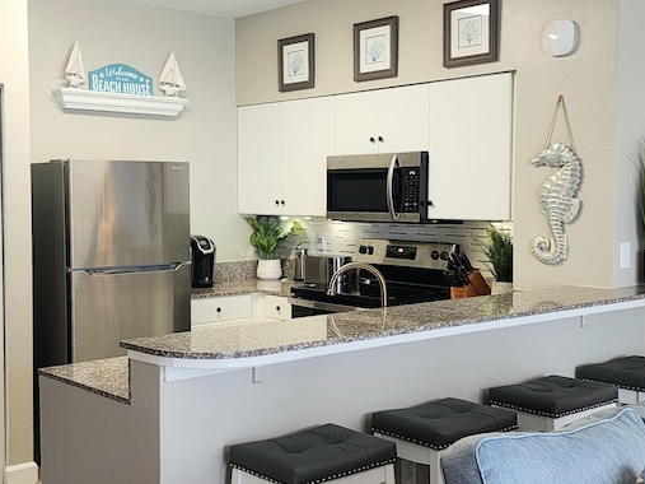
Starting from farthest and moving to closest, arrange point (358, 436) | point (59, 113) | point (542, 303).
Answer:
point (59, 113) > point (542, 303) > point (358, 436)

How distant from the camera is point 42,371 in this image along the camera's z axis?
3.27 m

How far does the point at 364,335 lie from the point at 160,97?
10.7 ft

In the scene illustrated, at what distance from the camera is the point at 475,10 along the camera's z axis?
4.48m

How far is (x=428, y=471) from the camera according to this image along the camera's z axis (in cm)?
332

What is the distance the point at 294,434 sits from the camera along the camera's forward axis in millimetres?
2886

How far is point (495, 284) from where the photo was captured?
14.6 feet

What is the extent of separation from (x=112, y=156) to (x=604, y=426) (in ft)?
13.4

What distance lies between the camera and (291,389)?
2.98 metres

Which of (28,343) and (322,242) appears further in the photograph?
(322,242)

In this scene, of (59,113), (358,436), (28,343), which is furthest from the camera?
(59,113)

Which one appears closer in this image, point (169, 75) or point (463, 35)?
point (463, 35)

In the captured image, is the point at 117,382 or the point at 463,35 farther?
the point at 463,35

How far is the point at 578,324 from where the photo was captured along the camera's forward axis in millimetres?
3953

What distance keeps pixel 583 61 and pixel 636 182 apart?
615 mm

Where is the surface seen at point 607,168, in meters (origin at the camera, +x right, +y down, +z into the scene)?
(1.29, -0.33, 3.96)

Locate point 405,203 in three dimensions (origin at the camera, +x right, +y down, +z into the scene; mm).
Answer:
(464, -218, 4889)

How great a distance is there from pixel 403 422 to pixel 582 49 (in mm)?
2054

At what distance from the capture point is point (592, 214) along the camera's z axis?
13.2ft

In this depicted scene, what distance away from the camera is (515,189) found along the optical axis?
14.1 feet

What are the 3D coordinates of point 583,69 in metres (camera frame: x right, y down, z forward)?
(1.20, -0.79, 4.02)

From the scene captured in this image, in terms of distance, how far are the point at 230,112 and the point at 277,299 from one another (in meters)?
1.43

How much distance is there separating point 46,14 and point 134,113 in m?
0.80
